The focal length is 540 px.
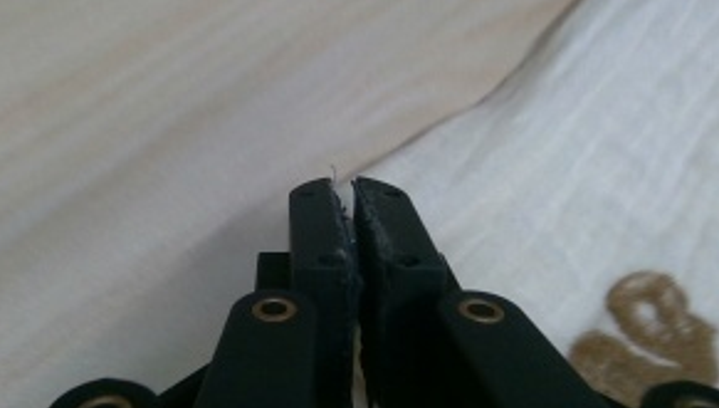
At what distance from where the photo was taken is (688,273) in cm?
14.3

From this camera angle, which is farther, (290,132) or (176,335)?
(290,132)

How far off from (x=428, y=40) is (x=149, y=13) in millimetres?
80

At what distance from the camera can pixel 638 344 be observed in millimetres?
133

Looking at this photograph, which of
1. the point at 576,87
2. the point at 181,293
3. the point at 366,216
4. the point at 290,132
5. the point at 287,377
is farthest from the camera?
the point at 576,87

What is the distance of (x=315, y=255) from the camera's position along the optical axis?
0.08 m

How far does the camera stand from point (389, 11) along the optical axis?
6.25 inches

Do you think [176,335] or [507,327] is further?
[176,335]

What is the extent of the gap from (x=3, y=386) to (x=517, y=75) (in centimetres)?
14.9

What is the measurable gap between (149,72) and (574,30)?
12.6 centimetres

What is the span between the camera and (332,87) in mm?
145

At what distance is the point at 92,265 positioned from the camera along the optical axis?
11.4cm

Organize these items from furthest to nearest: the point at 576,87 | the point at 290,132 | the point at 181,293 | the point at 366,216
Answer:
1. the point at 576,87
2. the point at 290,132
3. the point at 181,293
4. the point at 366,216

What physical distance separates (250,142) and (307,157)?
15mm

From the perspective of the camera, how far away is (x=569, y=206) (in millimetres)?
144

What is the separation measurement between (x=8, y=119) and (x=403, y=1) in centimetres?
11.4

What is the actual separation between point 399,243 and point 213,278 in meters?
0.05

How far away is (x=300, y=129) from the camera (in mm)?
138

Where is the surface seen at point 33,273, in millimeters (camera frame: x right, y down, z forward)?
(-72, 15, 111)

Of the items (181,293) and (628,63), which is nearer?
(181,293)

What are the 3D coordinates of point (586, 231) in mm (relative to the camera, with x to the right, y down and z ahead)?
(56, 7, 142)

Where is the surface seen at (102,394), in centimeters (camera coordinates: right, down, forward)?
(-2.9, 2.2, 5.9)

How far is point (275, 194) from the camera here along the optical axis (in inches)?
5.10
